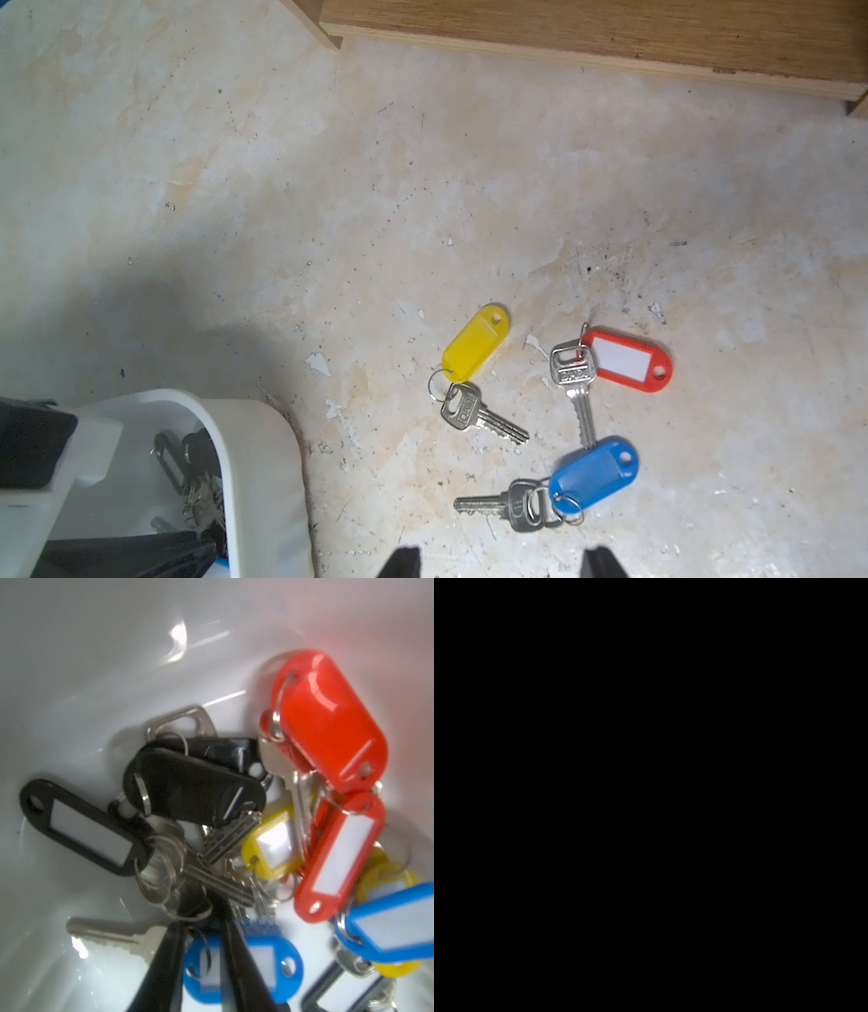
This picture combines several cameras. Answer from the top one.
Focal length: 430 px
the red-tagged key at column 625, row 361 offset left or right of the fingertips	right: 7 centimetres
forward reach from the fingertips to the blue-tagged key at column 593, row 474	10 centimetres
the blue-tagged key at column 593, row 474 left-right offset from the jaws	right: 6 centimetres
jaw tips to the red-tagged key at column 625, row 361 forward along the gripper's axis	13 centimetres
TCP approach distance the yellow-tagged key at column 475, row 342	15 centimetres
